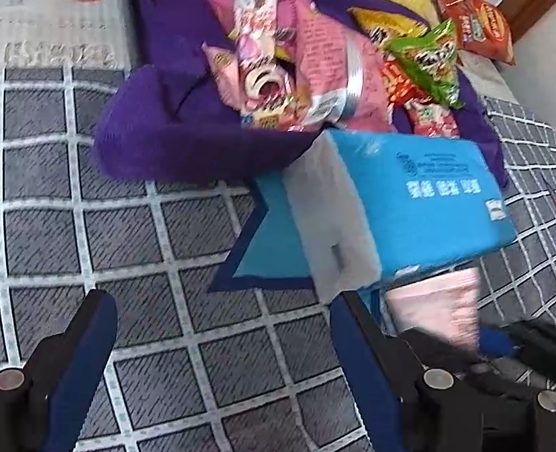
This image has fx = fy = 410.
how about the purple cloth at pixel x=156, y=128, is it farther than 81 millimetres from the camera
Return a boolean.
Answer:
True
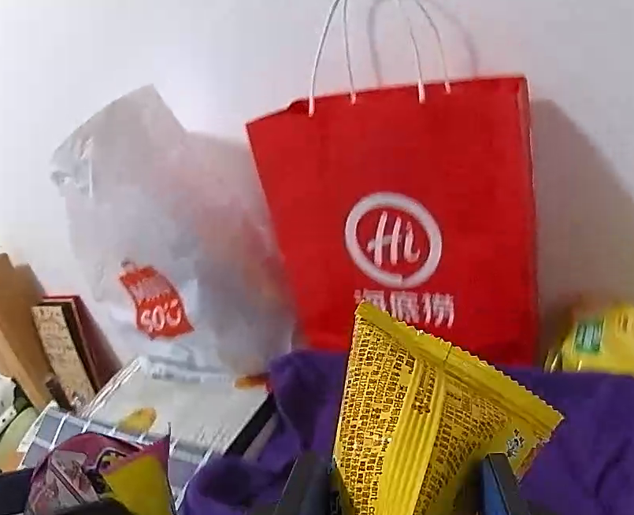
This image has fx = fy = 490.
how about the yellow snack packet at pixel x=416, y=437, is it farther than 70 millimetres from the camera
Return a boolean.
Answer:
True
